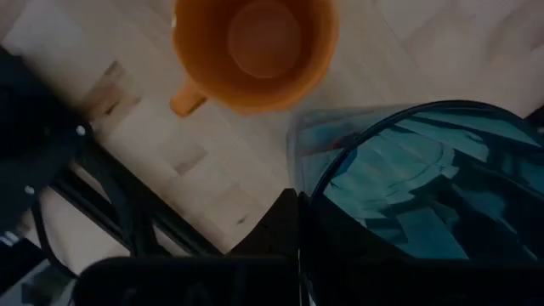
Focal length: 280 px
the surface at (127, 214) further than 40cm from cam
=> nope
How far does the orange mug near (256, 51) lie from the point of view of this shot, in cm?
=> 23.1cm
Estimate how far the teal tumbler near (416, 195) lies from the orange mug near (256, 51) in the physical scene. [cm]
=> 16.7cm
